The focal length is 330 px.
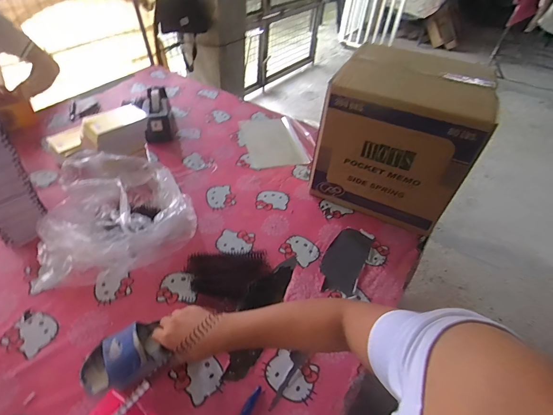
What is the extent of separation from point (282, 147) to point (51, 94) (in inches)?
56.74

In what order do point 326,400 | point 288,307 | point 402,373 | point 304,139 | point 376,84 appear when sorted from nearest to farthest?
point 402,373, point 288,307, point 326,400, point 376,84, point 304,139

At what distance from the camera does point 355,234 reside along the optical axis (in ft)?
2.510

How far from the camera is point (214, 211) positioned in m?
0.783

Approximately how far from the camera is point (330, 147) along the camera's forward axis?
0.740m

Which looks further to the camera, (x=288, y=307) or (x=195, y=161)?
(x=195, y=161)

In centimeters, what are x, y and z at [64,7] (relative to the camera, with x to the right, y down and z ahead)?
(-102.5, -96.9, 150.2)

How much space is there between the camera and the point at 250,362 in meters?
0.539

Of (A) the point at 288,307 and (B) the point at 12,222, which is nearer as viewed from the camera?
(A) the point at 288,307

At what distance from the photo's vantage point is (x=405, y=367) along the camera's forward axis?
0.864 ft

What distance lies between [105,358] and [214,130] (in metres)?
0.748

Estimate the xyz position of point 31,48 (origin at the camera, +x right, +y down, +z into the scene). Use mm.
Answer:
(-863, -561, 1084)

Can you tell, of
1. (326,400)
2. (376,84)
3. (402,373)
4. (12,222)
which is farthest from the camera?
(376,84)

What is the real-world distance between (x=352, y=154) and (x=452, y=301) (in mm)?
1350

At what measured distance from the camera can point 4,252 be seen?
64.0cm

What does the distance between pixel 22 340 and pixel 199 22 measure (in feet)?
6.469

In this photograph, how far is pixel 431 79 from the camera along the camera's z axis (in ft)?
2.302

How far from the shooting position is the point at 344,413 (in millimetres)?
508

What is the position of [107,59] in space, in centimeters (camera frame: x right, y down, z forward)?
(-96.4, -84.3, 178.3)

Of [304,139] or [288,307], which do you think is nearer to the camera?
[288,307]

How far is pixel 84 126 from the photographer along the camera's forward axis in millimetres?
752

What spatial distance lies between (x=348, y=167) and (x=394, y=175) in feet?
0.324

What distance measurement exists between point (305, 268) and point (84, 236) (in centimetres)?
43.8
